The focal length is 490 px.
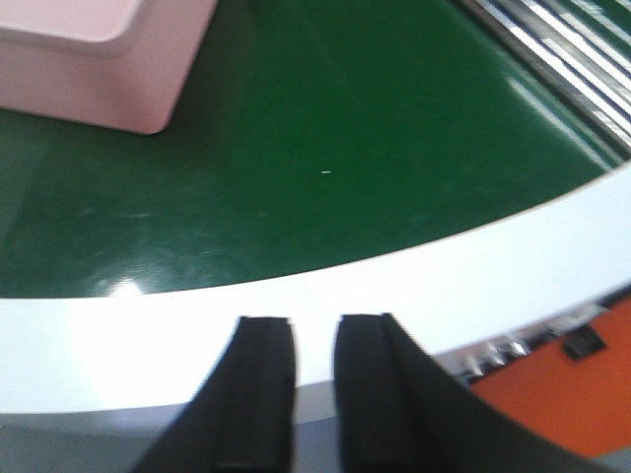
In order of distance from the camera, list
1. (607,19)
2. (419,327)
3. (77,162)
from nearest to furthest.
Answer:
(419,327) → (77,162) → (607,19)

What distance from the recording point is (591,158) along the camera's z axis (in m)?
0.350

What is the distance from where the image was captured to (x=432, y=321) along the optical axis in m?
0.275

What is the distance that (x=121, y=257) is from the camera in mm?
319

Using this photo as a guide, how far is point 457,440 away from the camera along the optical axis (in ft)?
0.218

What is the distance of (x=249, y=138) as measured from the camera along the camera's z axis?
35.6 cm

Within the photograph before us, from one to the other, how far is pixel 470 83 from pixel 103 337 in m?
0.309

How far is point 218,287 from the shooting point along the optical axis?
30.8cm

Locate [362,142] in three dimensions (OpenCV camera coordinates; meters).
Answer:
(0.035, -0.057, 0.351)

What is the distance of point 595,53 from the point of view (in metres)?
0.394

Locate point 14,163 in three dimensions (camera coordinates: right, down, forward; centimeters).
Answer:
(-21.5, -4.2, 35.4)

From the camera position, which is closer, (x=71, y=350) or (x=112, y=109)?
(x=71, y=350)

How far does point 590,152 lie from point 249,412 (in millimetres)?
355

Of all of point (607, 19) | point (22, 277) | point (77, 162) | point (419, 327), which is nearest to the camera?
point (419, 327)

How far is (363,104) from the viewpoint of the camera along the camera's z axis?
36.6 cm

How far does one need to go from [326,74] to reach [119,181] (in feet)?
0.570

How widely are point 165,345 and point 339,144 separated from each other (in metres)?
0.179

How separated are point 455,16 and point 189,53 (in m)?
0.219

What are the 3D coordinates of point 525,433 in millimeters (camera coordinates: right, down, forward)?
(30, 30, 69)

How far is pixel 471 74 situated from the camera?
14.89 inches

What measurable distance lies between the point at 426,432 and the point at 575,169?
1.081 feet

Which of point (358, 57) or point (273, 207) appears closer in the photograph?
point (273, 207)
